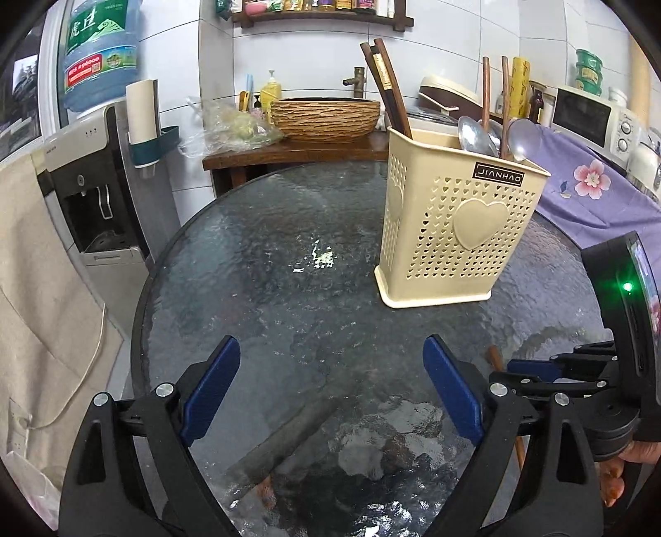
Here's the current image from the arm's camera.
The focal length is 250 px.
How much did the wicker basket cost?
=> The photo can't show what the basket cost.
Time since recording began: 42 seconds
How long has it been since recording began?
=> It has been 42 seconds since recording began.
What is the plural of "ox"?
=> Oxen
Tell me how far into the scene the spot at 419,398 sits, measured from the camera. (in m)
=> About 0.169 m.
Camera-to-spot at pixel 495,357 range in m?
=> About 0.190 m.
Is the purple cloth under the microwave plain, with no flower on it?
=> No, it has a pink flower.
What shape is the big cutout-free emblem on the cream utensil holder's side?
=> It is shaped like a heart.
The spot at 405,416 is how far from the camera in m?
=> About 0.158 m.
